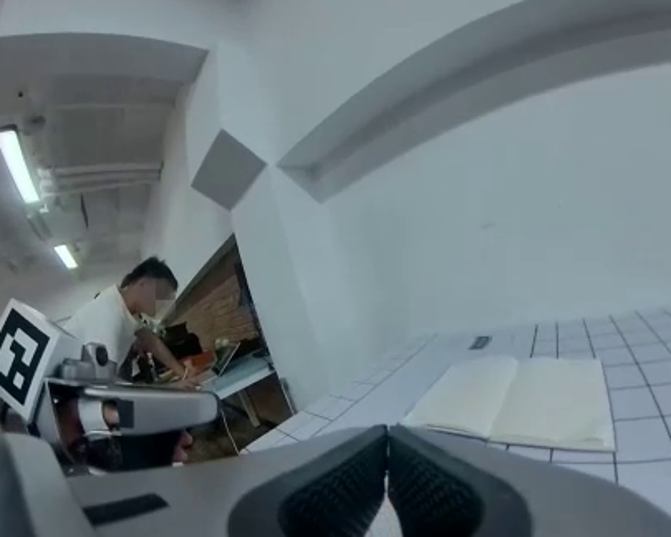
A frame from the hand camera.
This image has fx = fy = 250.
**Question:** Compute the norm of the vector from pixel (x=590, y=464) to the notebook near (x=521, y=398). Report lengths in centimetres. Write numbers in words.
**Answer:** Fifteen centimetres.

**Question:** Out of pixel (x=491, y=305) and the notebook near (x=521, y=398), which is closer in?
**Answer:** The notebook near (x=521, y=398).

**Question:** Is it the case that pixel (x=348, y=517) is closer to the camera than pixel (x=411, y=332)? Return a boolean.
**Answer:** True

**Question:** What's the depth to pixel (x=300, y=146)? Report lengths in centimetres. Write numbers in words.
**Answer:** Eighty-three centimetres.

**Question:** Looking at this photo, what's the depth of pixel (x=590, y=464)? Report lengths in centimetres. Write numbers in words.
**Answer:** Eleven centimetres.

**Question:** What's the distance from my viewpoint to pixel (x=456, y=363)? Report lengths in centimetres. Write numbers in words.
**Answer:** Forty-six centimetres.

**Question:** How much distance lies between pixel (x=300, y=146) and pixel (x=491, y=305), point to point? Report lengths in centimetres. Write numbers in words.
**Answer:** Seventy-eight centimetres.

